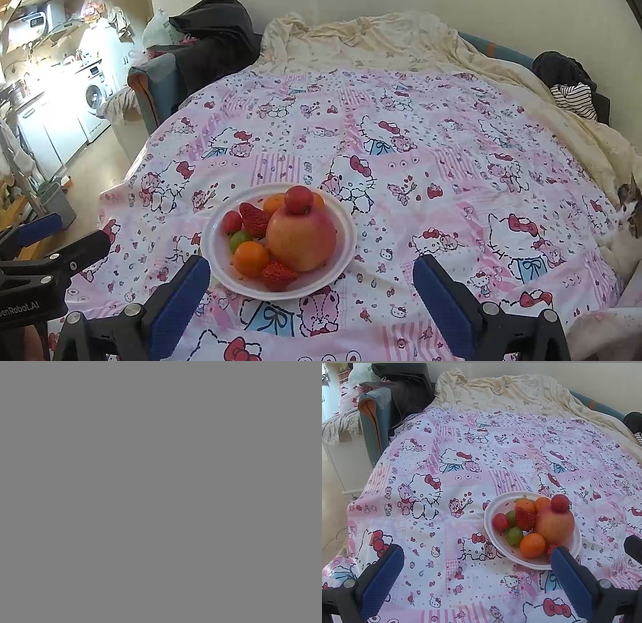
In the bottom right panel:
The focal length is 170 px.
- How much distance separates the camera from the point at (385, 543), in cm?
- Its depth is about 23.5 cm.
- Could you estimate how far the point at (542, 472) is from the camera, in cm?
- About 46.5 cm from the camera.
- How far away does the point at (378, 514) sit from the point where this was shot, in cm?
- Roughly 29.0 cm.
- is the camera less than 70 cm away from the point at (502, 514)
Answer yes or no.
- Yes
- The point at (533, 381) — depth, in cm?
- 134.4 cm, roughly.
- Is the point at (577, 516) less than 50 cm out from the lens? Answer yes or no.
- Yes
